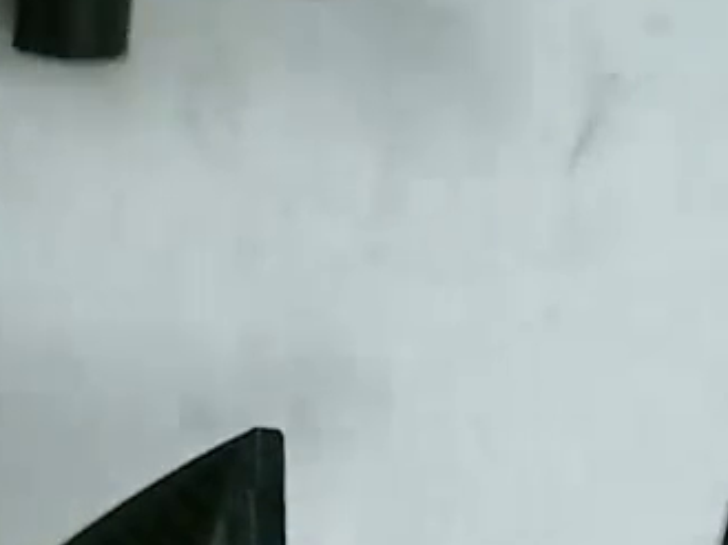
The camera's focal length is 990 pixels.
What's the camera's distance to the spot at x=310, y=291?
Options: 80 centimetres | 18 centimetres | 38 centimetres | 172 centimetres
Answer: 18 centimetres
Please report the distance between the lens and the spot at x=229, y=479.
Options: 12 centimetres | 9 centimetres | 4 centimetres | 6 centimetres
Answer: 12 centimetres
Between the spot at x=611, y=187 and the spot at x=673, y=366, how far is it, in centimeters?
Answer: 4 centimetres.
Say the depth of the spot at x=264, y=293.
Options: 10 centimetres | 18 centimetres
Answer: 18 centimetres
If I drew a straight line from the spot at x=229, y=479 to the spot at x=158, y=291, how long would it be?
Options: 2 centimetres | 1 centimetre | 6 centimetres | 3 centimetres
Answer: 6 centimetres
